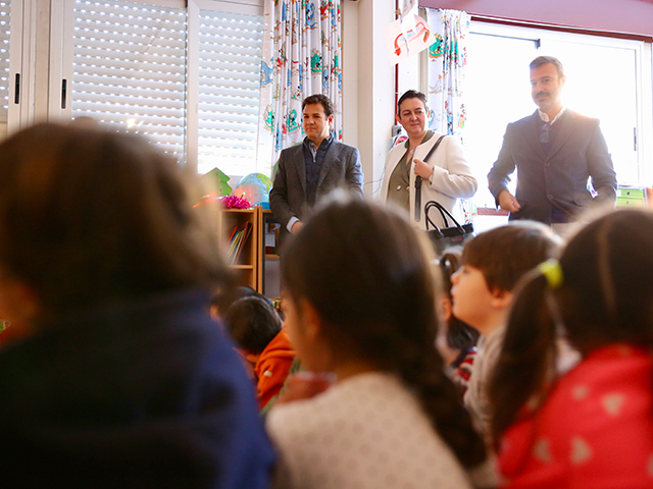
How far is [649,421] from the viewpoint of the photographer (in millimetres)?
604

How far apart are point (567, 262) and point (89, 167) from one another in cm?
55

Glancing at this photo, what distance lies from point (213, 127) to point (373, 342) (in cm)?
349

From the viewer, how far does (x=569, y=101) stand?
4723 millimetres

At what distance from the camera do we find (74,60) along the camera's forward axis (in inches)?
144

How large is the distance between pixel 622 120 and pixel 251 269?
3470 millimetres

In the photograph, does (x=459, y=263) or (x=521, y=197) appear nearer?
(x=459, y=263)

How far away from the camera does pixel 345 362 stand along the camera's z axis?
0.70 metres

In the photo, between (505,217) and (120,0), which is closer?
(120,0)

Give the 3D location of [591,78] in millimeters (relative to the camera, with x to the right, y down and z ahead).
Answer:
(2206, -1382, 4781)

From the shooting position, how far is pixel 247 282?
3461 millimetres

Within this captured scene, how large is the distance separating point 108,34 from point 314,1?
139 centimetres

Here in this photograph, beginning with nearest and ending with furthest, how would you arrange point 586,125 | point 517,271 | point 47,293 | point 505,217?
point 47,293, point 517,271, point 586,125, point 505,217

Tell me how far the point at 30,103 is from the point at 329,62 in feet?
6.35

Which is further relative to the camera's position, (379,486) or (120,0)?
(120,0)

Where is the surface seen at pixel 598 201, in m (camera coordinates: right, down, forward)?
(1.13, -0.18, 2.38)

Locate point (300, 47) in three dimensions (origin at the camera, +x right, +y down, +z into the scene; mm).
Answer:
(-177, -1346, 3910)

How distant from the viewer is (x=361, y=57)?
417cm

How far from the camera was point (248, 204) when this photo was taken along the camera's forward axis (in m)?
3.46

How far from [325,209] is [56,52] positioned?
11.5 feet

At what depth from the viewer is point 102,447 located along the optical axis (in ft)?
1.44

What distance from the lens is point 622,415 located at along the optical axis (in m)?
0.60

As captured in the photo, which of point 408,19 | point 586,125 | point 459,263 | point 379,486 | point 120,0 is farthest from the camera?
point 120,0
